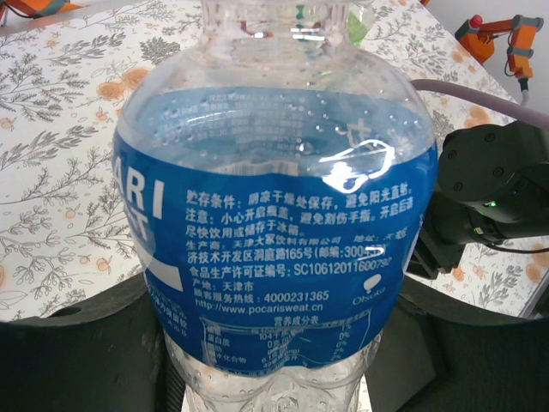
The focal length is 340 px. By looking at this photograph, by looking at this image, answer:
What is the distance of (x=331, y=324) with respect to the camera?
6.8 centimetres

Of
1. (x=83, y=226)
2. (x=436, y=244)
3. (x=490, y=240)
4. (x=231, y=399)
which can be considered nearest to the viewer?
(x=231, y=399)

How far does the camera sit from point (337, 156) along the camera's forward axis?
0.189ft

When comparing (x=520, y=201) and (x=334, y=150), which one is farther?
(x=520, y=201)

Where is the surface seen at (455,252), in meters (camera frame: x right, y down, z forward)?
(0.188, 0.047, 0.342)

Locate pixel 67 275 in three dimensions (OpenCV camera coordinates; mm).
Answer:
(-209, 71, 342)

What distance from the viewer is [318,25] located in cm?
6.3

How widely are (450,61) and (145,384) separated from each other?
0.771 metres

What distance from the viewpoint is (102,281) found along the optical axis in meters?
0.348

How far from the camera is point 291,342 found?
70mm

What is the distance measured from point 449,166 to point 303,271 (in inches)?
9.03

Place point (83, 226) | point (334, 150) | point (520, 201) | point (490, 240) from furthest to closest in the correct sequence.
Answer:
1. point (83, 226)
2. point (490, 240)
3. point (520, 201)
4. point (334, 150)

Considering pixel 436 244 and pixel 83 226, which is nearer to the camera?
pixel 436 244

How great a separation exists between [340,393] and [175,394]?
50 mm

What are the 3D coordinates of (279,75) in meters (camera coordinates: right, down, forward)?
(0.002, -0.026, 0.065)

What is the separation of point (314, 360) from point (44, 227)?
37.4cm

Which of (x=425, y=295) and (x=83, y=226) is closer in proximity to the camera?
(x=425, y=295)

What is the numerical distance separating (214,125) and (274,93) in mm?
13

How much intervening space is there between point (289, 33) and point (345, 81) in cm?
1.4

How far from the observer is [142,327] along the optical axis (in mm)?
82

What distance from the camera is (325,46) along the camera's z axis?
6.5cm

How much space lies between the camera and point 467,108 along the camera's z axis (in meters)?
0.620

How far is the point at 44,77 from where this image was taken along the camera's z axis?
1.367 ft
